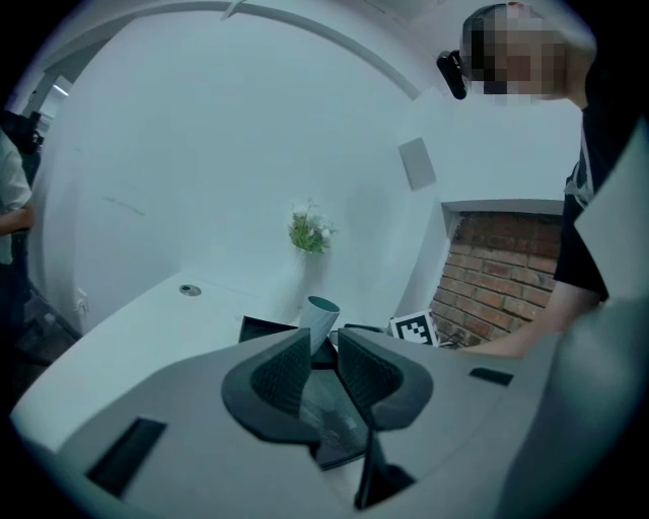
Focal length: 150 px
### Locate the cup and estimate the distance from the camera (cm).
x=321, y=317, 29.1 cm

